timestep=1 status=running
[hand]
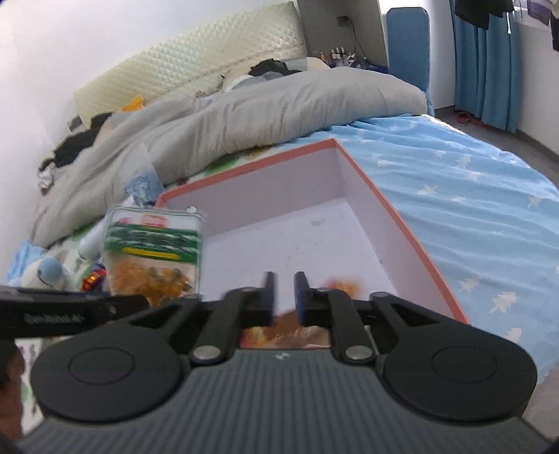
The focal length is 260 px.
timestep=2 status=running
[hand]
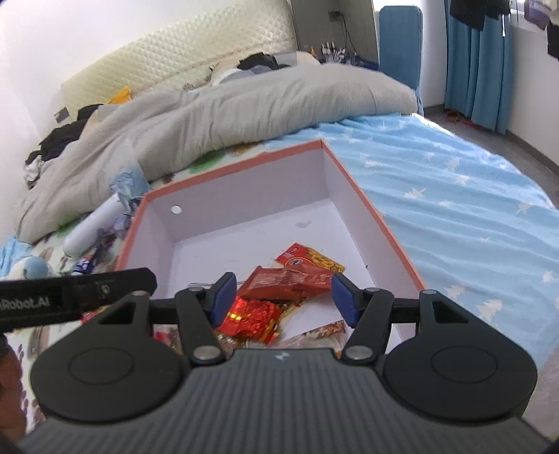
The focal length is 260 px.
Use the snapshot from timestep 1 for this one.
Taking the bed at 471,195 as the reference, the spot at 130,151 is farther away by 31.1 cm.
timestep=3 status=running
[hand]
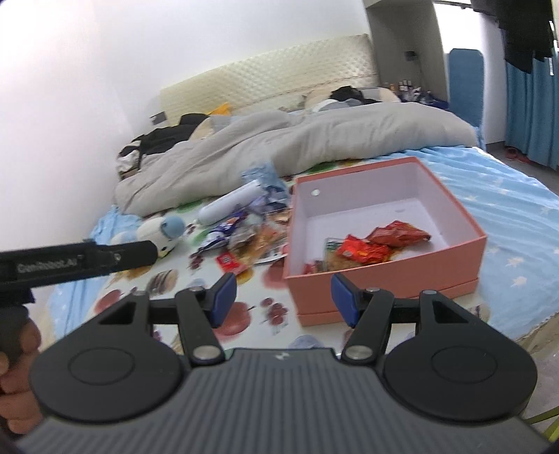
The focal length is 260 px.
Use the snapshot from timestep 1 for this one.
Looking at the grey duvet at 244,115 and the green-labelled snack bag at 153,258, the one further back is the grey duvet.
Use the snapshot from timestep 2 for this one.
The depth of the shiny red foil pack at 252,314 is 29.4 cm.
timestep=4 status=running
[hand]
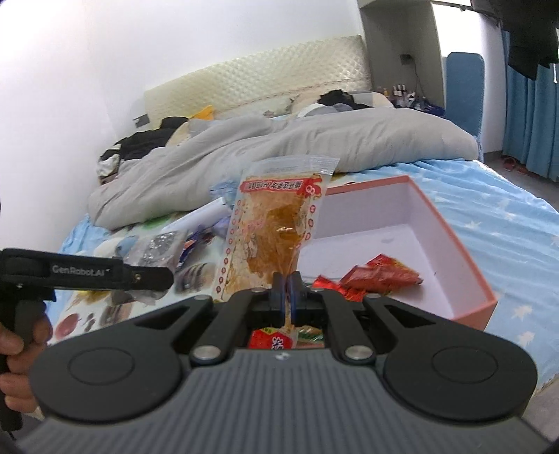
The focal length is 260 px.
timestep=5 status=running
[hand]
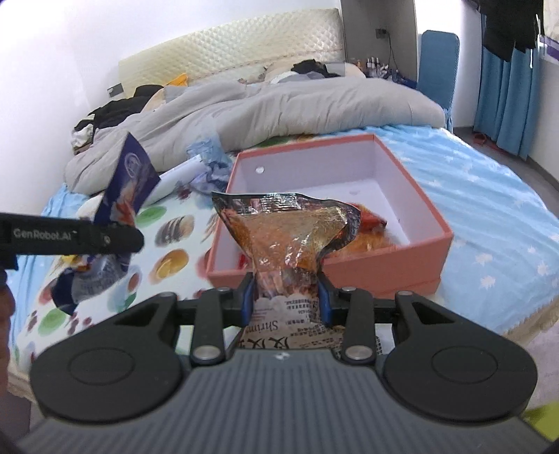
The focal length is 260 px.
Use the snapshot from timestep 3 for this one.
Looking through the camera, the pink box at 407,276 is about 32.5 cm away.
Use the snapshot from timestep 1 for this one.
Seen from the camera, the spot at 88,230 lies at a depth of 64.1 cm.
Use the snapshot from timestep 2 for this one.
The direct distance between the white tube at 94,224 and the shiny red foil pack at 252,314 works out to 44.6 cm.
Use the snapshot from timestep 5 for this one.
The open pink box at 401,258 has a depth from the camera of 27.7 cm.
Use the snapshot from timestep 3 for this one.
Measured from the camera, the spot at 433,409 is 3.4 cm away.
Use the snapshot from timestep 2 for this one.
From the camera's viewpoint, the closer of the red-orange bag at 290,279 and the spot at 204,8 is the red-orange bag at 290,279.
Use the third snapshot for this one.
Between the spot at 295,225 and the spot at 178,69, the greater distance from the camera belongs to the spot at 178,69.
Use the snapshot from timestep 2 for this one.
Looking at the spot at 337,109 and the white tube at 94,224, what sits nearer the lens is the white tube at 94,224.
